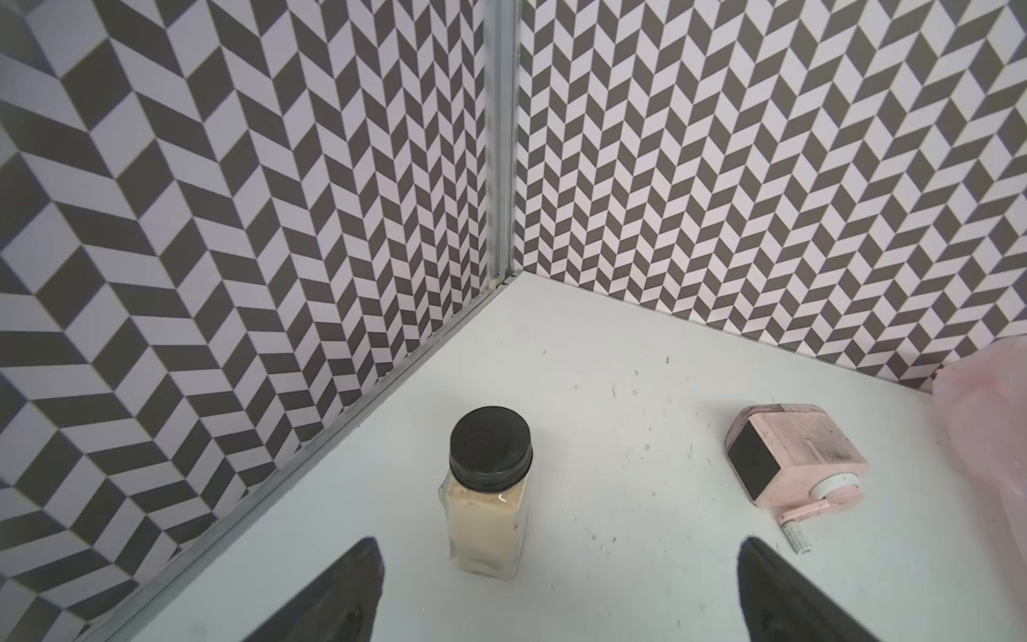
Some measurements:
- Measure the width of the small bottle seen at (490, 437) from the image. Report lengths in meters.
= 0.045
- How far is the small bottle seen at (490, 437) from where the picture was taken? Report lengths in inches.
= 7.6
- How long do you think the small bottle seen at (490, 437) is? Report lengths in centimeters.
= 10.4
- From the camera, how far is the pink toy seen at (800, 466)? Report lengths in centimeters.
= 25.7
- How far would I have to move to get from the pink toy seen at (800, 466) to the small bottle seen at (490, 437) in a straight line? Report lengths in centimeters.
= 22.3
